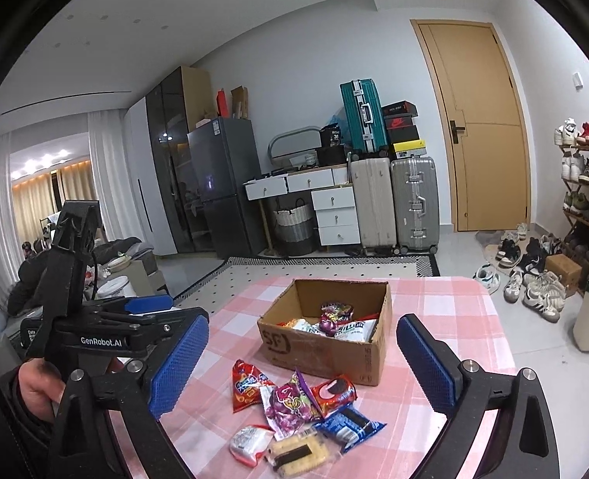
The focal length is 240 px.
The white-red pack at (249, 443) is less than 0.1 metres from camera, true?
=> no
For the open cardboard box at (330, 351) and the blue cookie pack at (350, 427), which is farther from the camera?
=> open cardboard box
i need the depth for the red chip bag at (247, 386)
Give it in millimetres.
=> 353
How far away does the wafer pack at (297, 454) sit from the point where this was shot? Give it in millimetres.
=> 232
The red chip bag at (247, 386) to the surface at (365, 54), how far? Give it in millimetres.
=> 2982
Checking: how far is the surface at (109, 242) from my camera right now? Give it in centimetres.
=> 201.8
